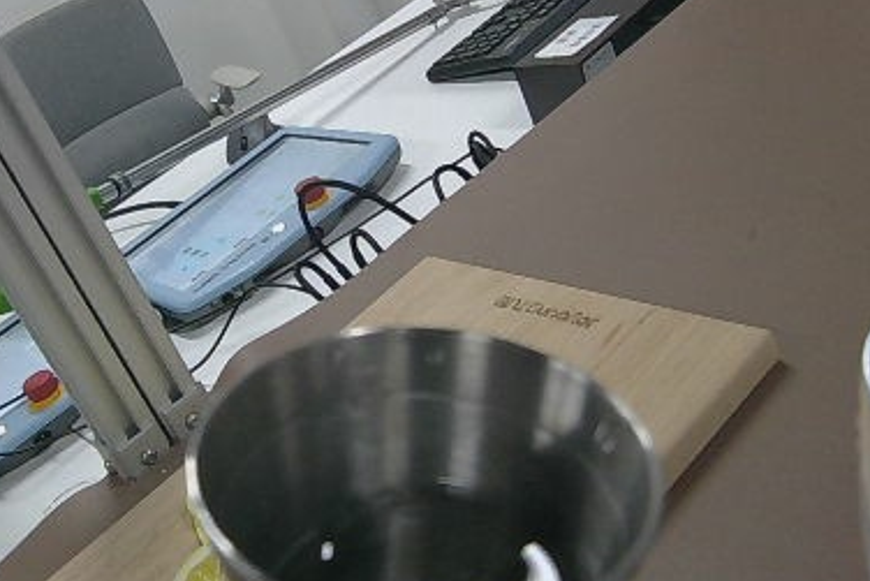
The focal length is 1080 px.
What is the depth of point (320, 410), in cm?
20.9
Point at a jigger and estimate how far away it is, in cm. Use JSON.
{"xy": [426, 505], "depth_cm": 21.0}
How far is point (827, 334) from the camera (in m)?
0.50
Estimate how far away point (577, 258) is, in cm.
63.9
